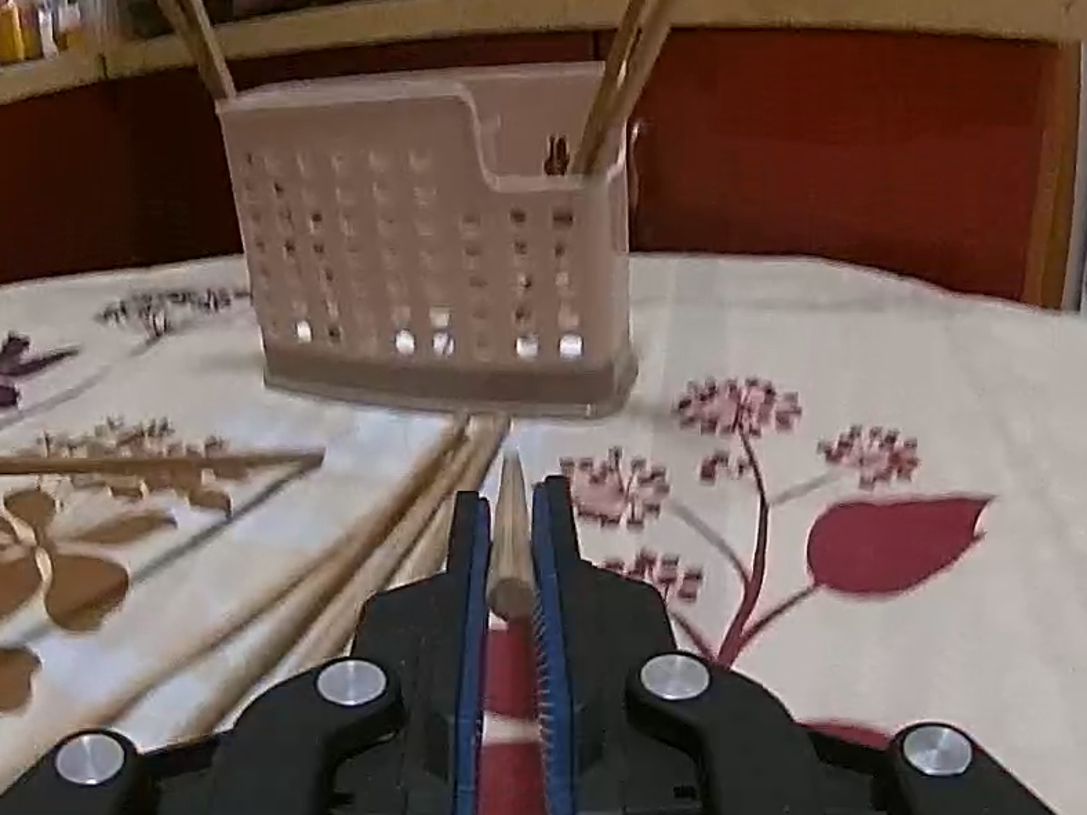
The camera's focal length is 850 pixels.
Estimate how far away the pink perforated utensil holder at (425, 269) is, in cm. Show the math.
Physical span: about 14.9 cm
Opposite edges: (418, 74), (434, 408)
Apparent span = sqrt((434 - 418)^2 + (408 - 74)^2) = 334 px
Distance from the camera = focal length * physical span / apparent span = 850 * 14.9 / 334 = 37.9 cm
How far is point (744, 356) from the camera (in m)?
0.41
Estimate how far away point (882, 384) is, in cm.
36.7
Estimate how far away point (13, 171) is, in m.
0.94
